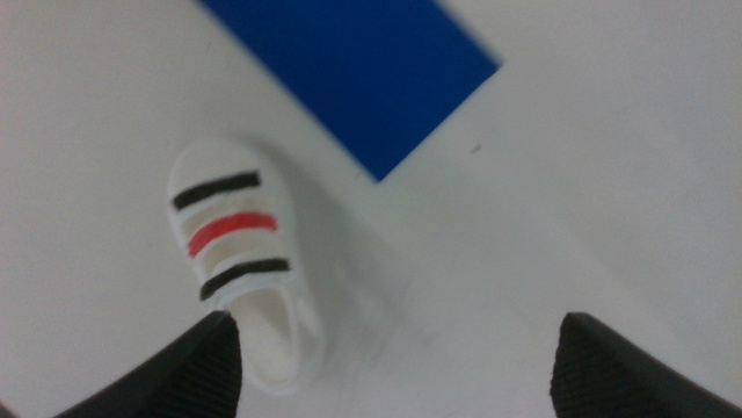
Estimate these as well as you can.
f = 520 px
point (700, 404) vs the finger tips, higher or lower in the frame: lower
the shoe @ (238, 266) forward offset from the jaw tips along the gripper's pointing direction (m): 0.09
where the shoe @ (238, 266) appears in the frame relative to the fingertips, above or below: above
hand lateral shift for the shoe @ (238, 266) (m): 0.06 left
